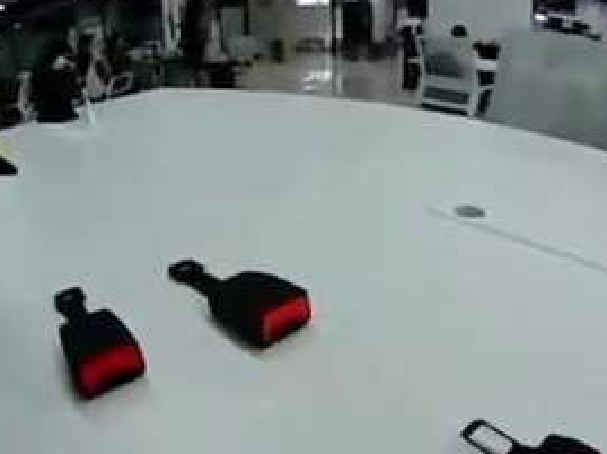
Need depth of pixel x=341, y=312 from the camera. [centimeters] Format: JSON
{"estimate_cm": 36.5}
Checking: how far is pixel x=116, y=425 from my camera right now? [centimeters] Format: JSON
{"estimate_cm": 25.6}
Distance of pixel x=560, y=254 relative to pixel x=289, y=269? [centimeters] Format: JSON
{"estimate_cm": 28.3}
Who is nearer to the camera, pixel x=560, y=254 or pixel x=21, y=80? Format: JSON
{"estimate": "pixel x=560, y=254"}
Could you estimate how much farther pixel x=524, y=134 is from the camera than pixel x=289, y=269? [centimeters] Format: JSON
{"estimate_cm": 54.6}
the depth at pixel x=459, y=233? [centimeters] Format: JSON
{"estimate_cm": 49.3}
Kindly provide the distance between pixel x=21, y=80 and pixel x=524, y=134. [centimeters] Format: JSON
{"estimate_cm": 506.1}
